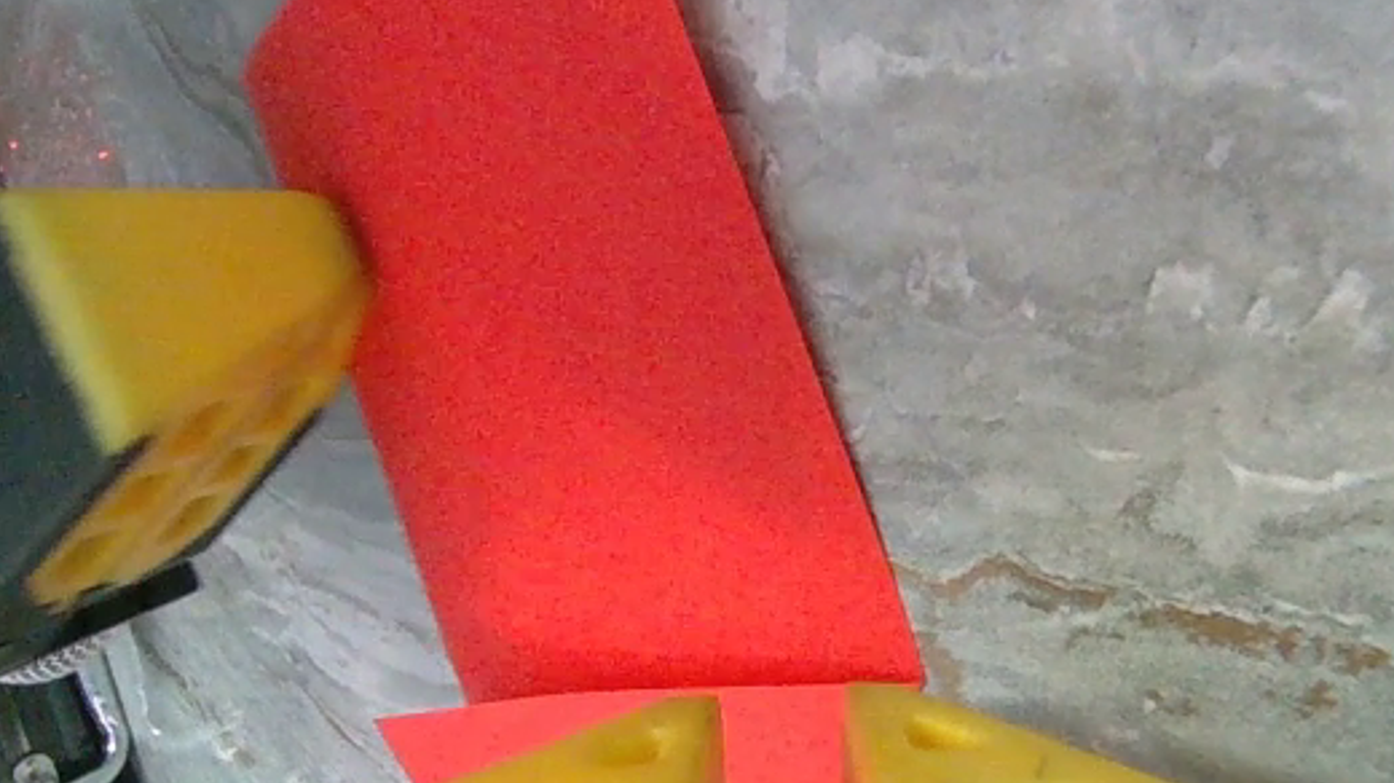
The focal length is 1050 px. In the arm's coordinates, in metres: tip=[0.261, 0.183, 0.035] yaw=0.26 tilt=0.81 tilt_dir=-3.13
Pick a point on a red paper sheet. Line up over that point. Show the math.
Red paper sheet: at (778, 730)
Where the gripper would land: (930, 647)
Error right in the image ≈ -0.020 m
Error up in the image ≈ -0.018 m
Image right, in the arm's axes = (cos(yaw), sin(yaw)) = (cos(0.26), sin(0.26)) = (0.966, 0.257)
Image up, in the arm's axes = (-sin(yaw), cos(yaw)) = (-0.257, 0.966)
Move = error right × image right + error up × image up = -0.020 × (0.966, 0.257) + (-0.018) × (-0.257, 0.966) = (-0.015, -0.023) m
Goal = tip + move = (0.261, 0.183) + (-0.015, -0.023) = (0.246, 0.160) m
Distance to move = √((-0.015)² + (-0.023)²) = 0.027 m
Lined up before moving (within 0.02 m)? 0.027 ≥ 0.02, so no
